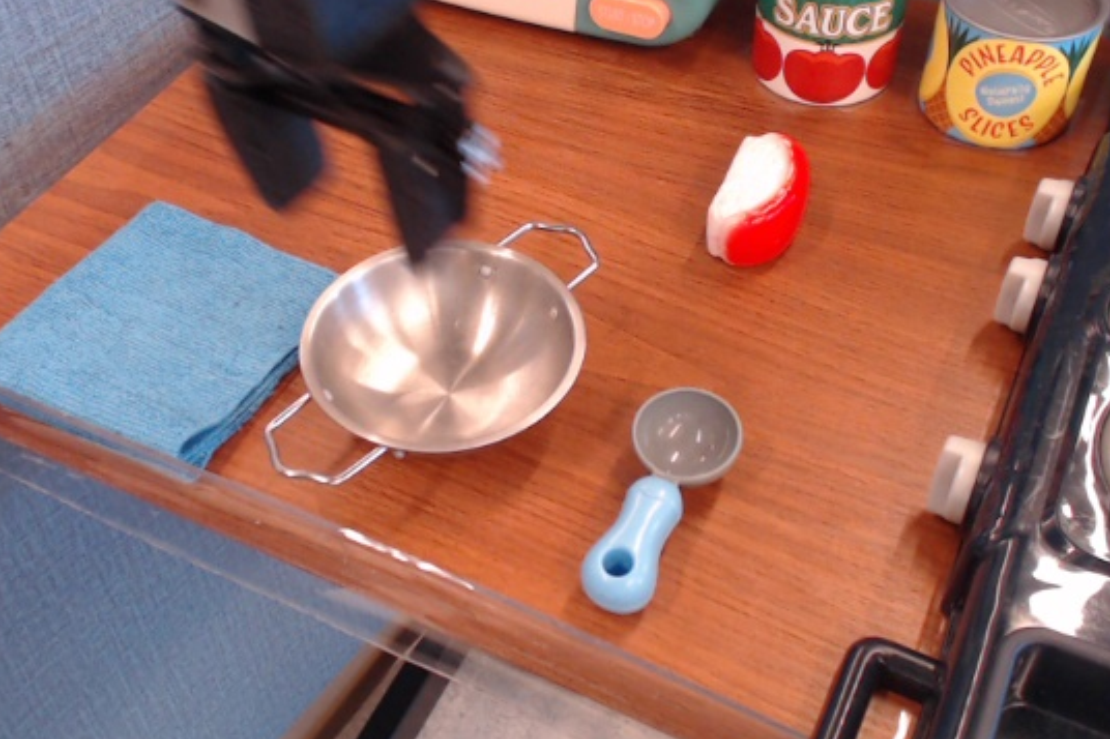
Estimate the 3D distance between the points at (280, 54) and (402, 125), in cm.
3.7
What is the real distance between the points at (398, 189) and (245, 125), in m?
0.057
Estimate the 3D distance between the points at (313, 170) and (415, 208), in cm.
6.9
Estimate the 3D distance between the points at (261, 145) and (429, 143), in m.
0.070
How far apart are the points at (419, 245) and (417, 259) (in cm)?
0.8
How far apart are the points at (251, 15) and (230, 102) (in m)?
0.036
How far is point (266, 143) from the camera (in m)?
0.369
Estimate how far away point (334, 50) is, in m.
0.320
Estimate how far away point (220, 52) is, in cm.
35.7
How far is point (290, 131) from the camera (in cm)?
37.6
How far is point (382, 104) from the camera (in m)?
0.338
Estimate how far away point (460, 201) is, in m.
0.361
